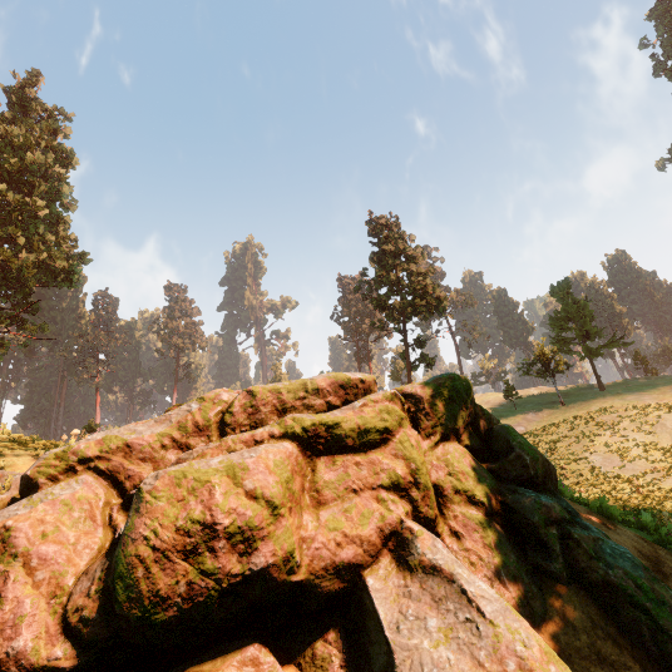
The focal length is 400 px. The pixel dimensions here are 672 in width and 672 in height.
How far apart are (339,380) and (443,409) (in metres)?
1.98

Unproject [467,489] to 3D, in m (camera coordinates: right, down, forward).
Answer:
(2.16, 2.48, 6.61)

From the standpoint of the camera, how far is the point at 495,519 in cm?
667

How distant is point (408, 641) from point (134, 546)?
3.11 m

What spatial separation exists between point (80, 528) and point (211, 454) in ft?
5.71

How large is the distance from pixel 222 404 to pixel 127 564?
106 inches

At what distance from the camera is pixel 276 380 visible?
237ft

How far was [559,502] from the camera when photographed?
748cm

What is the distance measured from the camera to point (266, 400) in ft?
22.5

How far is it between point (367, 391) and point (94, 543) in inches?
176

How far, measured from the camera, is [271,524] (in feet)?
16.0

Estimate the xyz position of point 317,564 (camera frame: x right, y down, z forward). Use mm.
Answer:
(-201, 2790, 5140)

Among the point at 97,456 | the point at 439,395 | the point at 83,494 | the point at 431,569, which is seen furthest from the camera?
the point at 439,395

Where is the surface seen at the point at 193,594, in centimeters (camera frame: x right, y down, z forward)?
(-148, 272, 453)

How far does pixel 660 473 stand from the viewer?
21.8 metres

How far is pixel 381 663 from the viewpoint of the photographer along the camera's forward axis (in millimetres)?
4605

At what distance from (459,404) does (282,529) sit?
13.4 ft

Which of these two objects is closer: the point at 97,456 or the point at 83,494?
the point at 83,494

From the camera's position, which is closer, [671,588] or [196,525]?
[196,525]

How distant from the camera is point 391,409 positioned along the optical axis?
21.5 ft

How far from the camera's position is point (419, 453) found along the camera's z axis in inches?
252

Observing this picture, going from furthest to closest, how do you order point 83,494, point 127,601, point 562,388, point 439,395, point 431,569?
1. point 562,388
2. point 439,395
3. point 83,494
4. point 431,569
5. point 127,601
